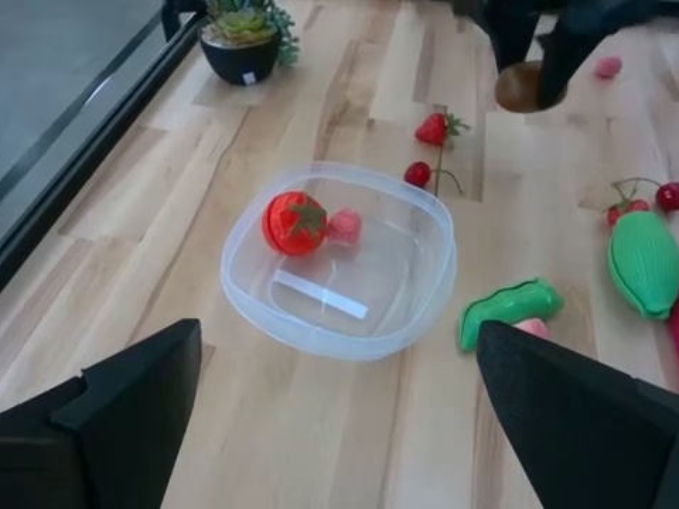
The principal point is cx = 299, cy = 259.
Question: I need the 3D location of the pink berry in the camera's coordinate frame (x right, y up, z backward). What is it in centimeters?
Answer: (4.0, 3.0, -39.7)

Question: Assuming camera axes x right, y up, z backward, what's the position vector of the red ball with respect to the gripper fingertips, in centimeters?
Answer: (-1.3, 4.8, -26.2)

